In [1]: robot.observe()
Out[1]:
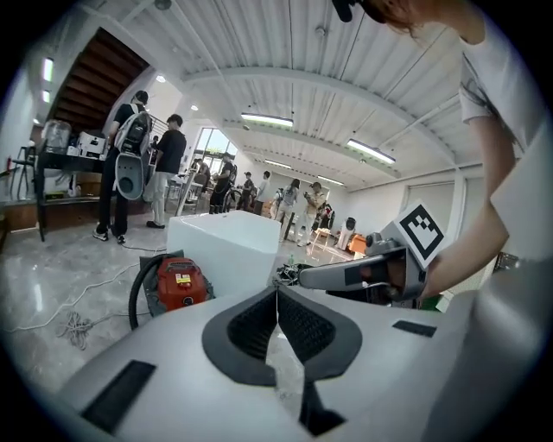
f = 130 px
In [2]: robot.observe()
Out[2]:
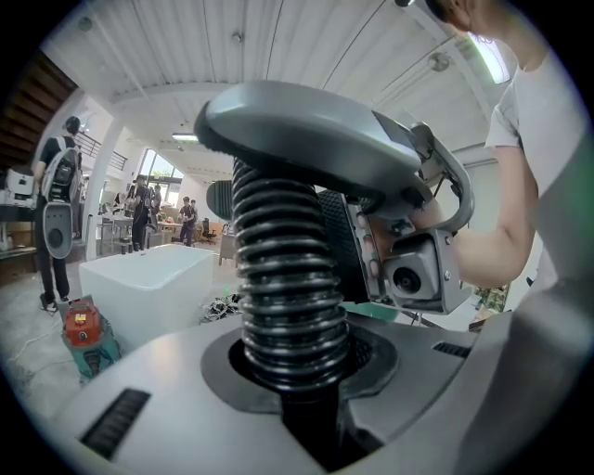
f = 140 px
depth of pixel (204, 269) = 4.9 feet
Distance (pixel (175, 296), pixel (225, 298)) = 2.3 feet
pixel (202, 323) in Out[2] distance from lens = 3.6 feet
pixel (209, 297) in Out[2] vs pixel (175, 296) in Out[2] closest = Pixel (175, 296) in Out[2]
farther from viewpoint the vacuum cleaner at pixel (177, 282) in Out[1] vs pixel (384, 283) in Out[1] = The vacuum cleaner at pixel (177, 282) in Out[1]
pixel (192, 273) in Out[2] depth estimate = 3.7 feet
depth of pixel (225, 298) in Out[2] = 4.7 feet
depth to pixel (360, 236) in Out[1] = 12.4 feet
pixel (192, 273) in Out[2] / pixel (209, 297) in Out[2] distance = 2.4 feet
